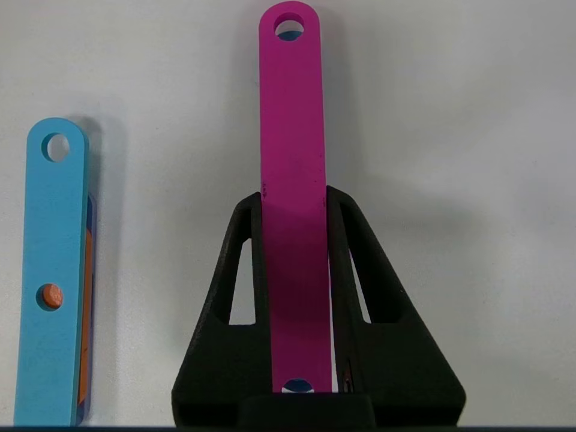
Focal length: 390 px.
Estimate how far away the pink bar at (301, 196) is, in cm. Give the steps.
Physical size ~ 2.0 cm
Endpoints: (261, 198), (325, 196)
Apparent size = sqrt((325 - 261)**2 + (198 - 196)**2) = 64 px
Distance from the camera = focal length * physical size / apparent size = 390 * 2.0 / 64 = 12.2 cm
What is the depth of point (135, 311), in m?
0.139
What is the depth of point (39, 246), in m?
0.129
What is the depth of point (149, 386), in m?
0.139
